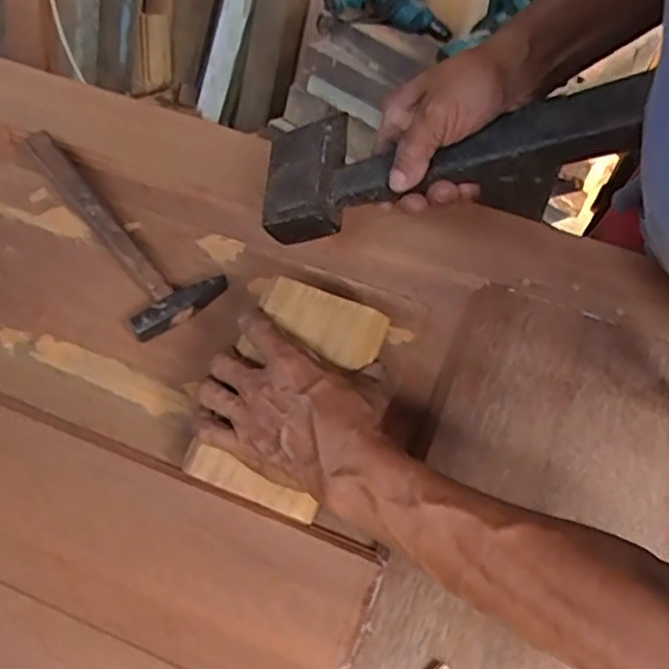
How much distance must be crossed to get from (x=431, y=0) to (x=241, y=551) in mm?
1318

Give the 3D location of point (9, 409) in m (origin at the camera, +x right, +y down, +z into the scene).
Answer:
(-0.253, 0.058, 0.538)

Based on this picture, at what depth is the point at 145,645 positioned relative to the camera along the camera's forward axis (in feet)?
1.520

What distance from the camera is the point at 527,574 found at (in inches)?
14.50

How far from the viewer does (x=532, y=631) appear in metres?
0.362

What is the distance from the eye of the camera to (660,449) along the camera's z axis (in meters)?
0.534

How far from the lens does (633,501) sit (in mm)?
511

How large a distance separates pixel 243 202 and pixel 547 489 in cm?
39.2

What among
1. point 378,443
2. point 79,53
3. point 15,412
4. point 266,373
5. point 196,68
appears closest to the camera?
point 378,443

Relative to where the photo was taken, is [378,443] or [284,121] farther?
[284,121]

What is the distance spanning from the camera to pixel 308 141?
1.901 ft

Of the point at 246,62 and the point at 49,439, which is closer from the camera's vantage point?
the point at 49,439

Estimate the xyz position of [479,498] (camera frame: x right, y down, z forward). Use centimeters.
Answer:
(8.5, 9.6, 39.8)

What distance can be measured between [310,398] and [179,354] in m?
0.177

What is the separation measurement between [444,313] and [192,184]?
290 millimetres

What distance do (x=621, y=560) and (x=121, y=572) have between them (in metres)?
0.331

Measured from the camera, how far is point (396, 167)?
48.6 centimetres

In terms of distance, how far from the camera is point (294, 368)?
0.475m

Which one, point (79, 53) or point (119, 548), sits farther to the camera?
point (79, 53)

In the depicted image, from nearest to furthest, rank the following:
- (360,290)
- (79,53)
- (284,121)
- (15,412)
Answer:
(15,412)
(360,290)
(284,121)
(79,53)

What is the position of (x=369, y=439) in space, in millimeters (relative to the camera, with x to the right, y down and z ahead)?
(22, 66, 433)

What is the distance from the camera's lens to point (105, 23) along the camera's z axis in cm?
175.3

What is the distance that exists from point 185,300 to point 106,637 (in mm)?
268
